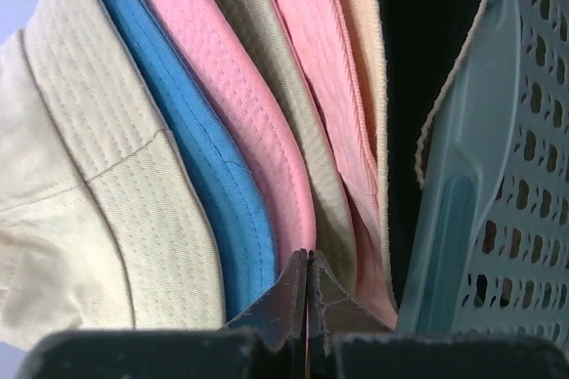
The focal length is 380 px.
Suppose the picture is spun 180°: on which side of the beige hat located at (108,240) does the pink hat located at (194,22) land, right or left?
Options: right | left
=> left
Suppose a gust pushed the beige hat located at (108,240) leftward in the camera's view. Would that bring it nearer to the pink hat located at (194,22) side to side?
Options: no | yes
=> no
